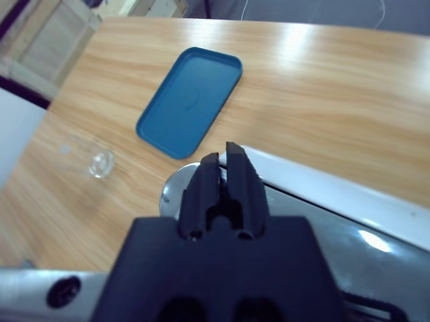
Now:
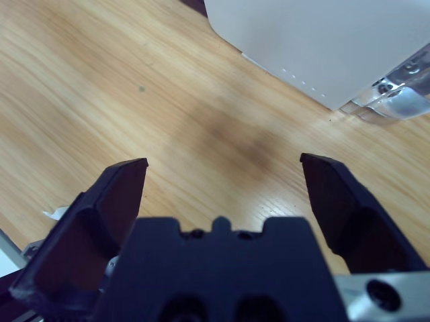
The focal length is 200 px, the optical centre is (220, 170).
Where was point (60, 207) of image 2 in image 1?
out of view
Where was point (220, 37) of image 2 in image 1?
hidden
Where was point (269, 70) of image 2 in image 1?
hidden
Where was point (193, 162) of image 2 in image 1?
out of view
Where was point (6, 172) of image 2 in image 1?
out of view
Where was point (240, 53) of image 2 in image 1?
hidden
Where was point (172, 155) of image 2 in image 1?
out of view
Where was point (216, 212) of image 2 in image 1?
out of view
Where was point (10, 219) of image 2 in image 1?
out of view
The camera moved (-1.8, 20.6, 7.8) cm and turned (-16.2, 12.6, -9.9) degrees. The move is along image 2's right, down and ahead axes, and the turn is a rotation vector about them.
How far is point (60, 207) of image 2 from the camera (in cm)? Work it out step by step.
In image 1: out of view, so can't triangulate
Depth by eye: about 25.6 cm
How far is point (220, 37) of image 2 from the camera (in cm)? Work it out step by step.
In image 1: hidden, so can't triangulate
Depth by eye: about 24.0 cm
